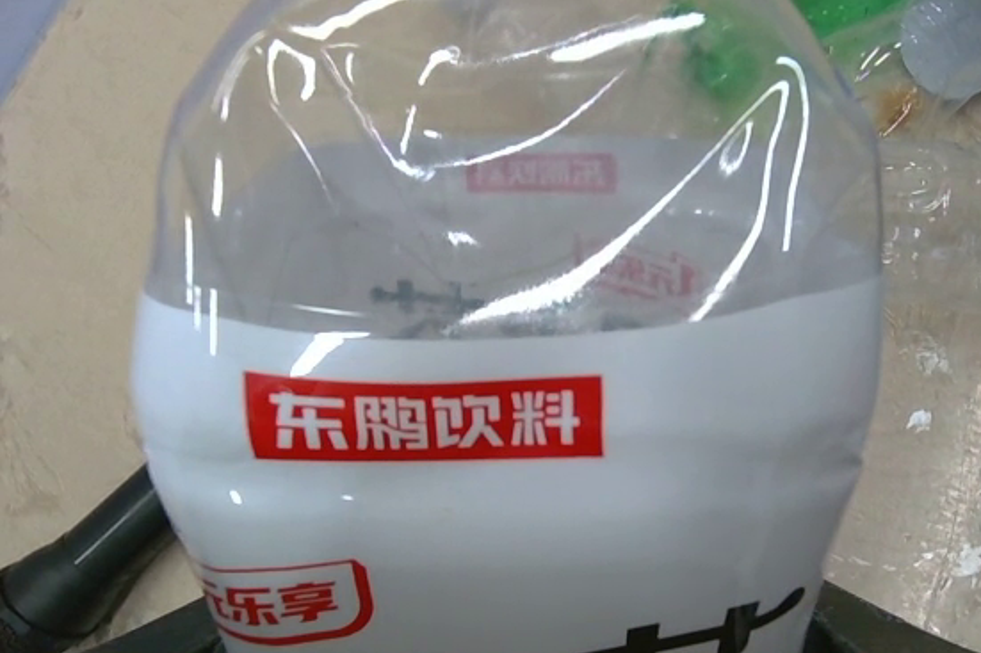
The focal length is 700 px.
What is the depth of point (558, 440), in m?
0.054
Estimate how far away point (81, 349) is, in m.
0.391
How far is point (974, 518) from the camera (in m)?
0.276
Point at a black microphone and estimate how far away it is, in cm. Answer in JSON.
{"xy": [73, 582], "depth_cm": 31.4}
